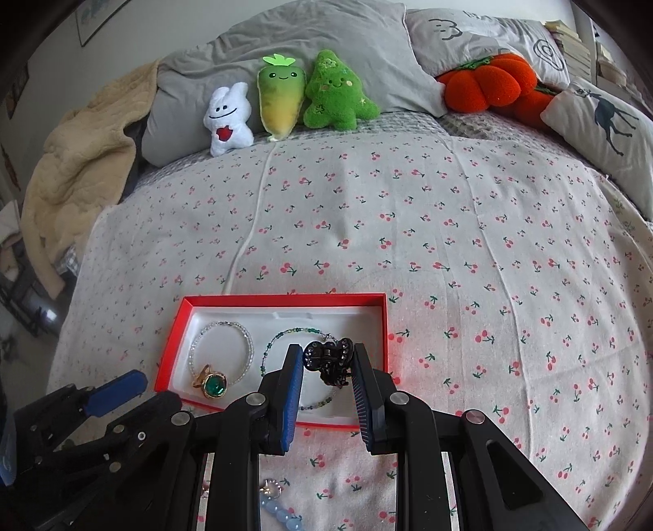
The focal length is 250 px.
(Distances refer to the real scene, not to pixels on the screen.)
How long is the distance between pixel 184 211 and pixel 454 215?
40.9cm

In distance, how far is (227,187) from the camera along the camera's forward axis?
0.358m

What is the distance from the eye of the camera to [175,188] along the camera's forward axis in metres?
0.383

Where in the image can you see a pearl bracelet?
(220, 326)

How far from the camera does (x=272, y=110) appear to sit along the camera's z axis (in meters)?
0.430

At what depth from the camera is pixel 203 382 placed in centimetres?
15.7

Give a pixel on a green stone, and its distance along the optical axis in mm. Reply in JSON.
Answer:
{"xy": [210, 384], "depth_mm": 158}

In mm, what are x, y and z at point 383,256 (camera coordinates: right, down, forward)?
(58, -32, 255)

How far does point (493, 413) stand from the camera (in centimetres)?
14.8

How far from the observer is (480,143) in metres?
0.326

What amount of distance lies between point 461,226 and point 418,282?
0.372 feet

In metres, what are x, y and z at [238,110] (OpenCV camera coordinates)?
(-0.203, -0.405, 0.443)

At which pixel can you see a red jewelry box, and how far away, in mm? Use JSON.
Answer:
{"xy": [171, 347], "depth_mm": 182}

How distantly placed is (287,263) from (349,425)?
0.178m

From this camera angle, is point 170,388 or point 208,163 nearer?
point 170,388

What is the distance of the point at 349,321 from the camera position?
0.183 metres

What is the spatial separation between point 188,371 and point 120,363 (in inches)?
6.00

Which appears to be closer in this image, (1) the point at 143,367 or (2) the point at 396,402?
(2) the point at 396,402

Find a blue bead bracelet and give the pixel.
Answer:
(281, 514)

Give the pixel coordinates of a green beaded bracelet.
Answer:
[285,335]

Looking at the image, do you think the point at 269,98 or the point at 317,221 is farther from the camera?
the point at 269,98

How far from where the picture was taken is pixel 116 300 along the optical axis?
0.305 meters
